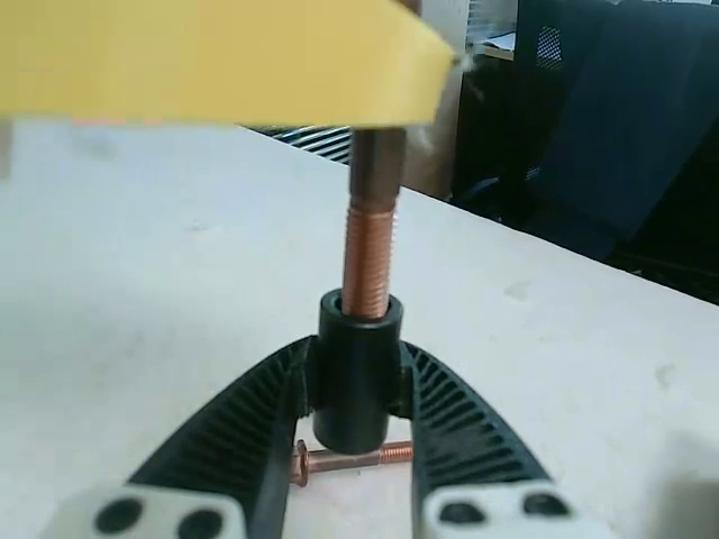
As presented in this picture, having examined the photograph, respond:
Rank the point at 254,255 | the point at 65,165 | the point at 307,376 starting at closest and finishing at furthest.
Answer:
1. the point at 307,376
2. the point at 254,255
3. the point at 65,165

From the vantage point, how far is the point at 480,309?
361mm

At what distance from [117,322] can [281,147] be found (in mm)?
324

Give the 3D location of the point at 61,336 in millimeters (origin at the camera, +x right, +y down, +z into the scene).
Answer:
(-177, 38, 292)

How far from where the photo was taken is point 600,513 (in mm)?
236

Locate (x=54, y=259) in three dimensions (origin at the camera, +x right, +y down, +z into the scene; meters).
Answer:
(-0.218, -0.007, 0.351)

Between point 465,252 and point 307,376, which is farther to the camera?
point 465,252

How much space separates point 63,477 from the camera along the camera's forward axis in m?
0.22

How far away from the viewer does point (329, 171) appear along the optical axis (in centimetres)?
53.7

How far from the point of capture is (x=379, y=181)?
0.11 meters

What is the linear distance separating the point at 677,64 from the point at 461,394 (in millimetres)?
451

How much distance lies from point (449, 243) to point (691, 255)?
37.5cm

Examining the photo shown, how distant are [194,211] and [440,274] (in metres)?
0.21

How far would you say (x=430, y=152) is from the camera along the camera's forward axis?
1641mm

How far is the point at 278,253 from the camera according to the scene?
392 millimetres

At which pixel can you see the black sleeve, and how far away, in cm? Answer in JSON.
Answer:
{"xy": [357, 387], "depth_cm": 12.3}

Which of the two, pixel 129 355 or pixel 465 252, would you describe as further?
pixel 465 252

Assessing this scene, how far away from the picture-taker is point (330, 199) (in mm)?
482
